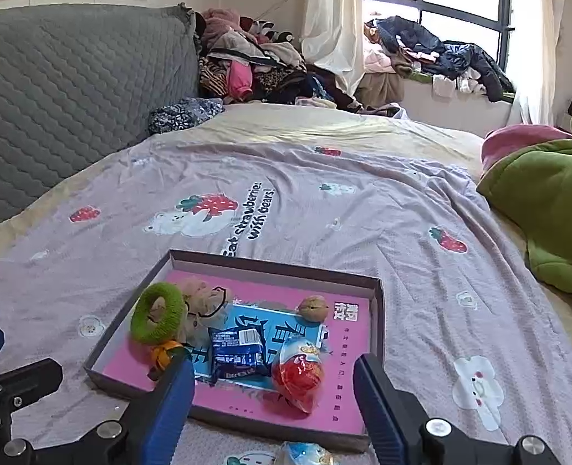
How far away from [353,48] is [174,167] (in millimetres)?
1967

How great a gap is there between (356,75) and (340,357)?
7.598 feet

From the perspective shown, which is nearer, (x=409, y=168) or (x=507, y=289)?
(x=507, y=289)

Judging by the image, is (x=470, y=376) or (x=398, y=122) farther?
(x=398, y=122)

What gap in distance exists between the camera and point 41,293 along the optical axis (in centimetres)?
41.3

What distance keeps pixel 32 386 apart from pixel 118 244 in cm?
44.6

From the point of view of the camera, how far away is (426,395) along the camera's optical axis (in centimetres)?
30.6

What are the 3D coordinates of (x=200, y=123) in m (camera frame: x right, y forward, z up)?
(-0.344, 1.326, 0.457)

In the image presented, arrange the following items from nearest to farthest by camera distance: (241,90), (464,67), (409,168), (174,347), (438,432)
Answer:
1. (438,432)
2. (174,347)
3. (409,168)
4. (241,90)
5. (464,67)

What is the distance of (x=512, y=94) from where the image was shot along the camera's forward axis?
2264mm

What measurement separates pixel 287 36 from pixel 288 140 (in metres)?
1.575

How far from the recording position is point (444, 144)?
1203 mm

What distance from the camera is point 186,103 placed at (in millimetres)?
1433

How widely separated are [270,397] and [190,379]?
0.235 m

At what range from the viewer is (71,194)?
70.0 cm

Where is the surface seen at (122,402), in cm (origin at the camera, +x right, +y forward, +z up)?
(-16.9, 28.9, -17.0)

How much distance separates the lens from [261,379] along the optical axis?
1.077ft

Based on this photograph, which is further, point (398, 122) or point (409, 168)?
point (398, 122)

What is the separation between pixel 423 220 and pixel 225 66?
1.548 m

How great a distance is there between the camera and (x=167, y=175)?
2.513 ft

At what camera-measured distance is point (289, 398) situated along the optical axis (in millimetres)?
285

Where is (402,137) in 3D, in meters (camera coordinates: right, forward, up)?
(0.443, 1.217, 0.370)

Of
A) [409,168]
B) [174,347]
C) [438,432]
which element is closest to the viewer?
[438,432]
